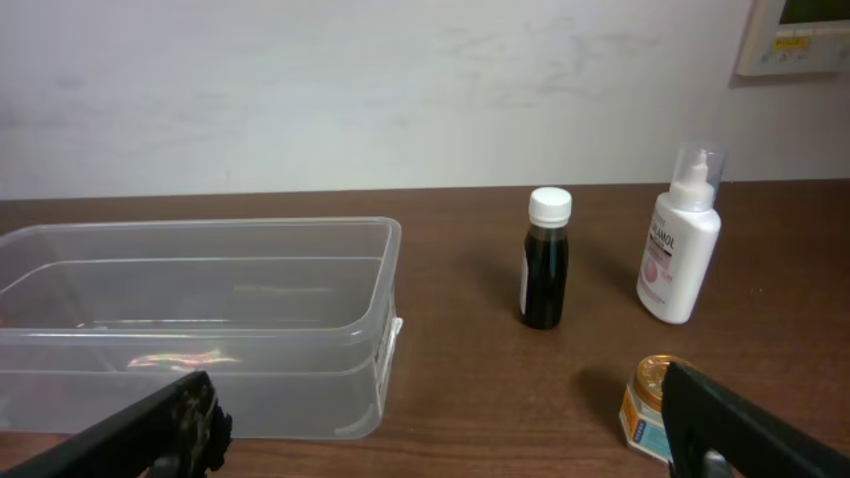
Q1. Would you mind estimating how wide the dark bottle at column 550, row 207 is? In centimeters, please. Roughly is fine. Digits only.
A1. 3

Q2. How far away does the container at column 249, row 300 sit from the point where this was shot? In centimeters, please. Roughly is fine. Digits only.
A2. 37

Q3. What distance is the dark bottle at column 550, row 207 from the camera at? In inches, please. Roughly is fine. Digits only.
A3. 12

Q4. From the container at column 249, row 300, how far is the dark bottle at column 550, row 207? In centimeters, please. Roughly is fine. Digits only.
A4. 26

